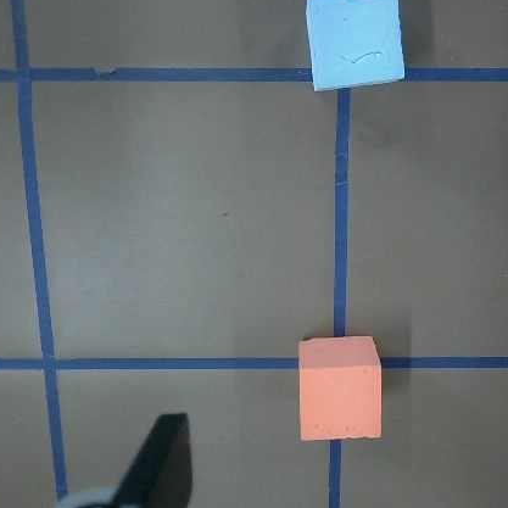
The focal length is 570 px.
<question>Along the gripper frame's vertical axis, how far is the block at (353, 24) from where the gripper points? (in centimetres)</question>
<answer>15.9 up</answer>
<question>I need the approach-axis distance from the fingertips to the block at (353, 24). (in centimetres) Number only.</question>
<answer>22.5</answer>
